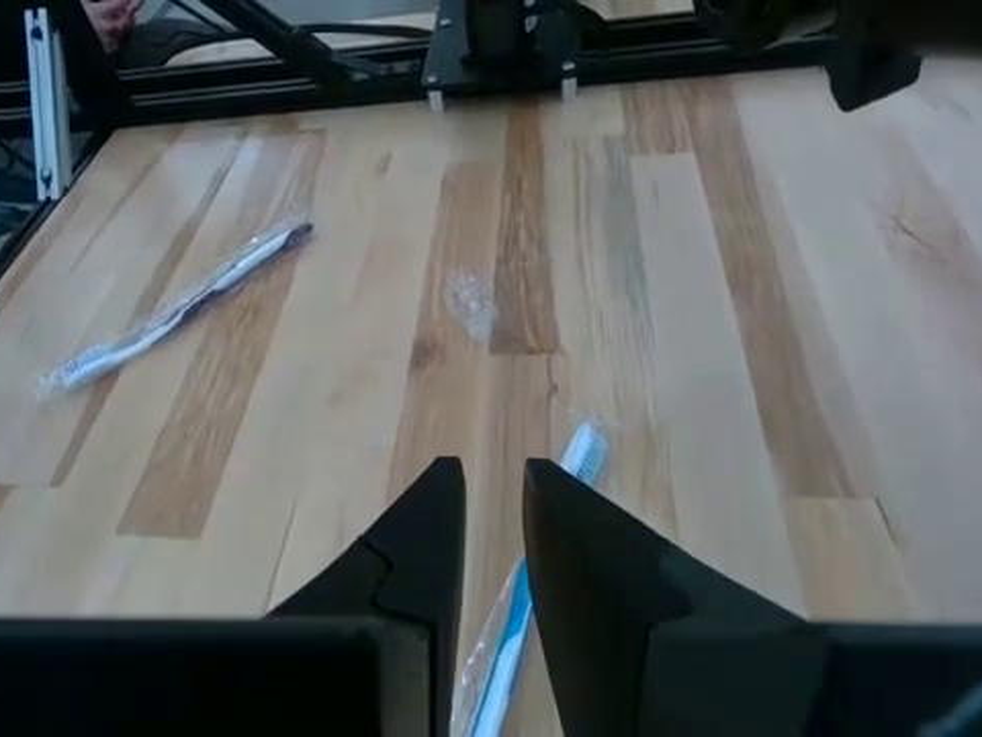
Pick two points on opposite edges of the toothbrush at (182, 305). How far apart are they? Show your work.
Real size ~ 18.8 cm
Endpoints: (57, 388), (308, 223)
Size in the image = sqrt((308 - 57)**2 + (388 - 223)**2) = 300 px
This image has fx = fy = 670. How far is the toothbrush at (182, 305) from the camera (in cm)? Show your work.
Distance = focal length * real size / size in the image = 670 * 18.8 / 300 = 42.0 cm
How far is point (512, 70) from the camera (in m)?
0.523
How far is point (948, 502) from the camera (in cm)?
27.3
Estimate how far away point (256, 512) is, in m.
0.320
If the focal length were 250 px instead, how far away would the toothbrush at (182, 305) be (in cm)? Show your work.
Distance = focal length * real size / size in the image = 250 * 18.8 / 300 = 15.7 cm
